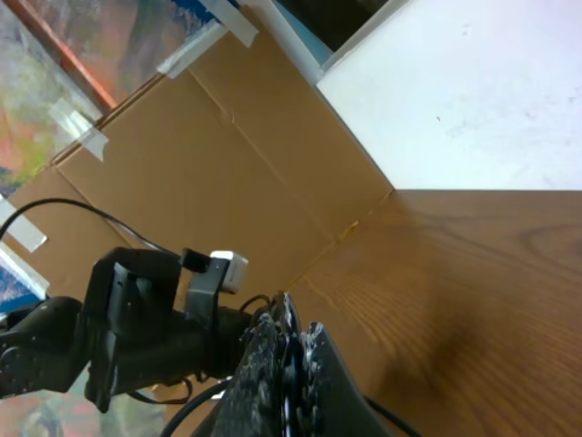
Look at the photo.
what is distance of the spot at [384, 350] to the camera roughly 563mm
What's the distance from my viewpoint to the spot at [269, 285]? roughly 1013mm
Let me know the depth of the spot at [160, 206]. roughly 936mm
